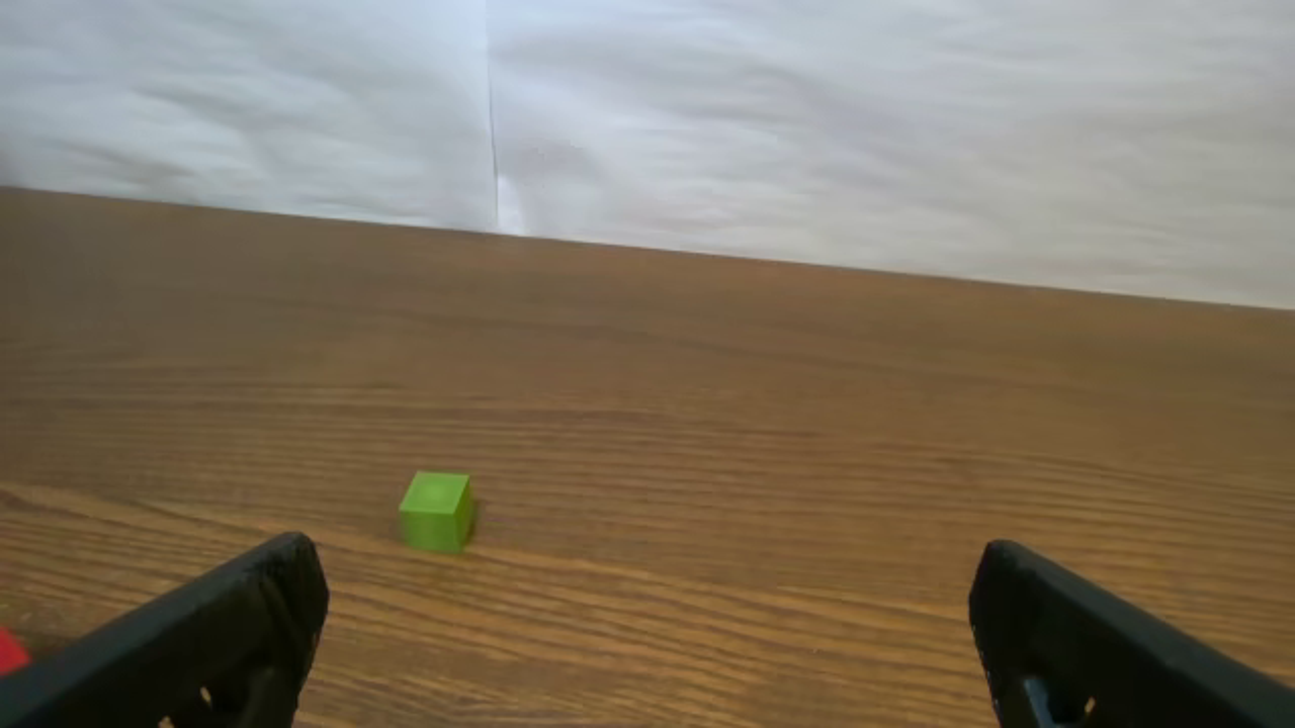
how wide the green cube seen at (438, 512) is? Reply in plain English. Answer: A gripper closing on the green cube seen at (438, 512) needs an opening of about 1.4 inches.
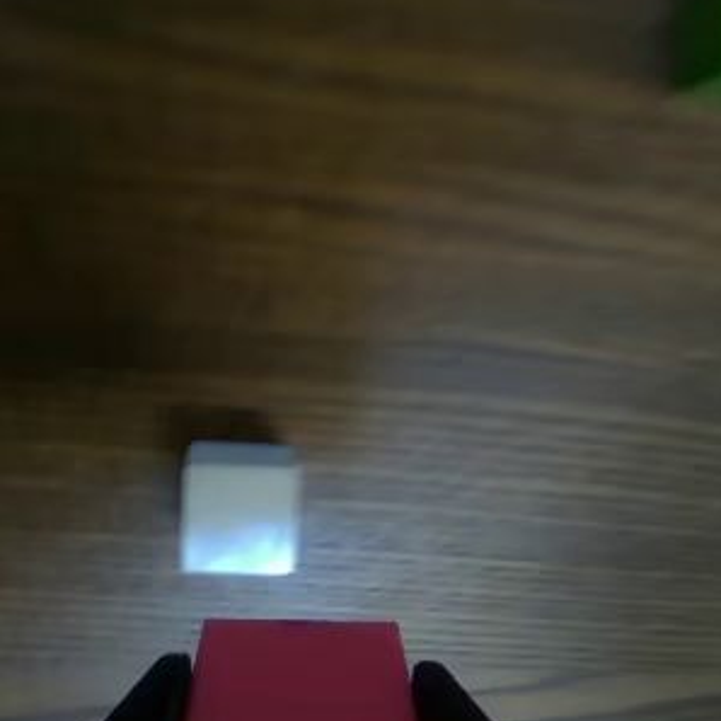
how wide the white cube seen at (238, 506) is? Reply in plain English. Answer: A gripper closing on the white cube seen at (238, 506) needs an opening of about 1.1 inches.
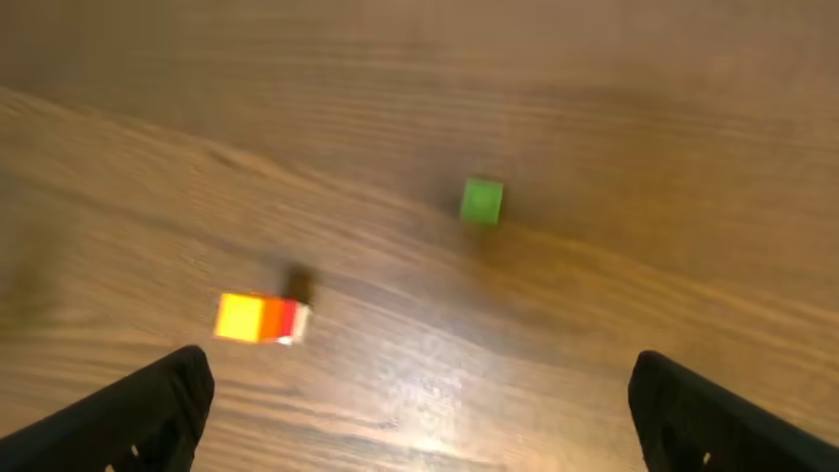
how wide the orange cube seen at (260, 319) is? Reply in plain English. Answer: A gripper closing on the orange cube seen at (260, 319) needs an opening of about 1.2 inches.
